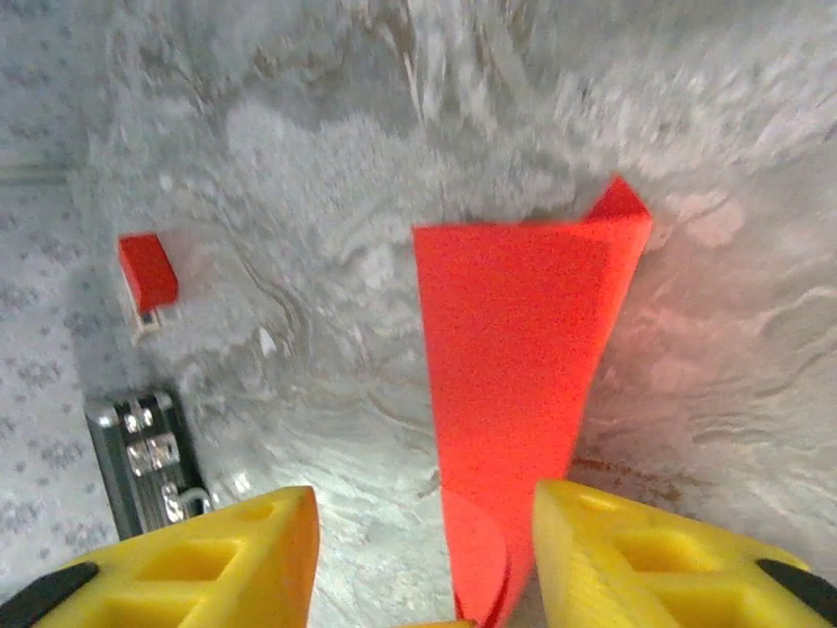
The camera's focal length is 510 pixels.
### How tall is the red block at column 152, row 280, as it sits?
around 2.9 centimetres

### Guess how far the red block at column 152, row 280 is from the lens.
around 41.9 centimetres

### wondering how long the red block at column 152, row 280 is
around 6.5 centimetres

